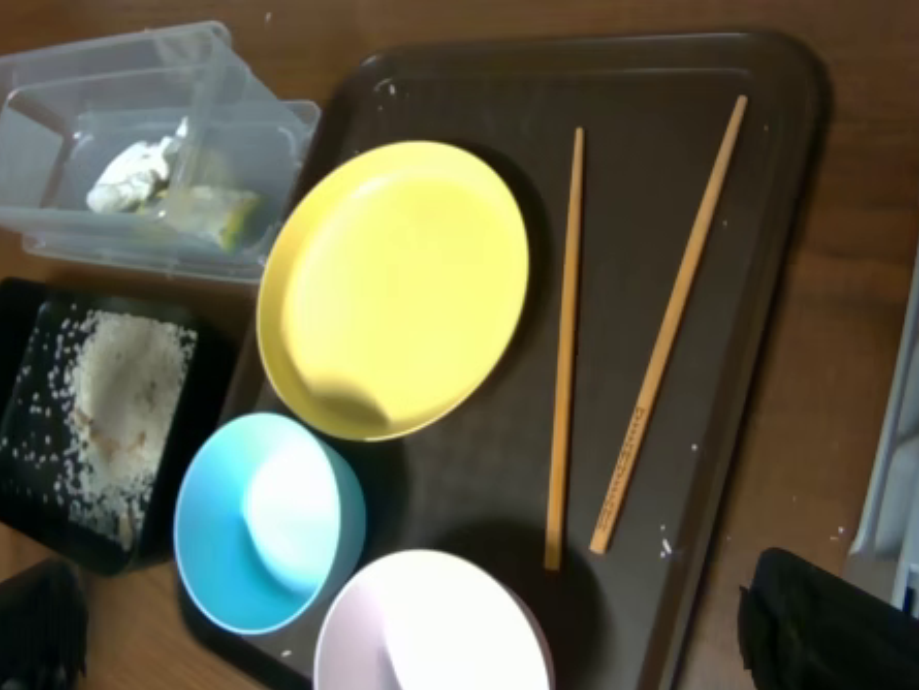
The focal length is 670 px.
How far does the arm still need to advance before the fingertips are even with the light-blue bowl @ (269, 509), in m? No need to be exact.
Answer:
Around 0.27 metres
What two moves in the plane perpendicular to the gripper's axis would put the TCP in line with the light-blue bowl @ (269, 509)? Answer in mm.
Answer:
85 millimetres to the left; 183 millimetres down
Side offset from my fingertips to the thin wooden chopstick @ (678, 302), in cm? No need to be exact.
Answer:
13 centimetres to the right
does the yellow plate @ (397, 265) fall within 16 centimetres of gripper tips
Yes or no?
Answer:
No
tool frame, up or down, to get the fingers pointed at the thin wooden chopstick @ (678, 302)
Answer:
Down
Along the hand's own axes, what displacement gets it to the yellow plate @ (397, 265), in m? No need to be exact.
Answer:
0.01 metres to the left; 0.04 metres down; 0.33 metres forward
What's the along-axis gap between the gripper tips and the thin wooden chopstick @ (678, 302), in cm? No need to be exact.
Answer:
Around 24 centimetres
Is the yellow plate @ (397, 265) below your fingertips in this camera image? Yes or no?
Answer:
No
